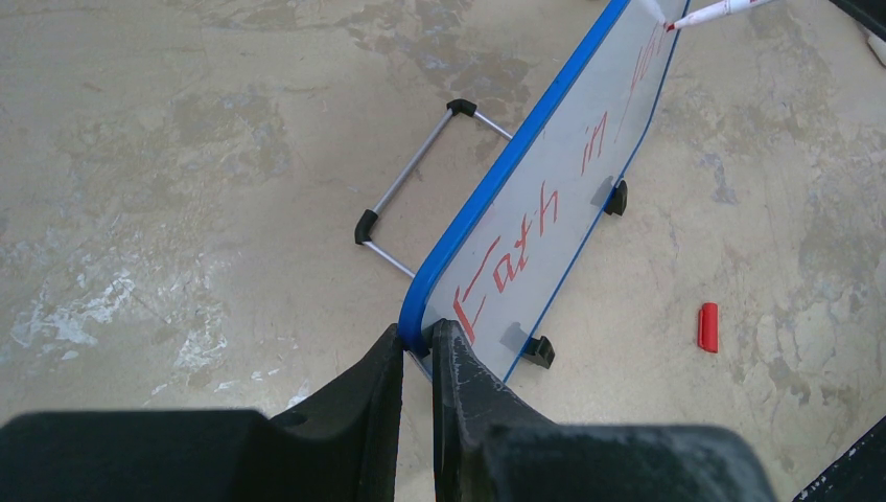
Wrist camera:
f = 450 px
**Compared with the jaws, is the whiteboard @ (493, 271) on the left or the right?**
right

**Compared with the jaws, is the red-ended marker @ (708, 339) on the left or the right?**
right

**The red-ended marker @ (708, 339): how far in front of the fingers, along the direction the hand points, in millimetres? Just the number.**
114

